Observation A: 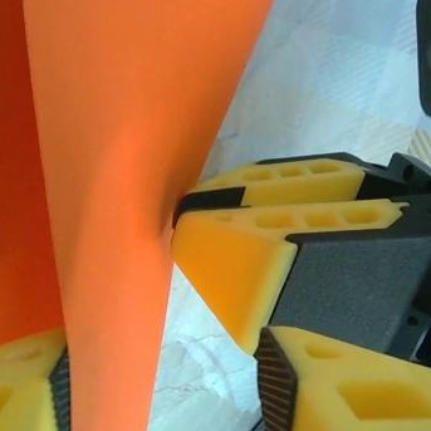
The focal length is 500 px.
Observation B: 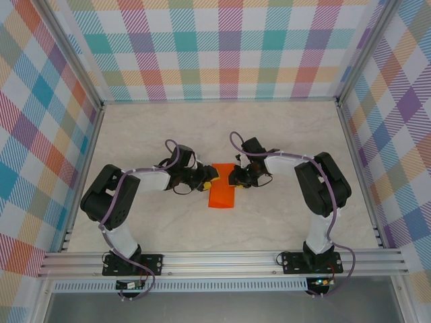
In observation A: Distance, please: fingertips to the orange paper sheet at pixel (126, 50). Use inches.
2.6
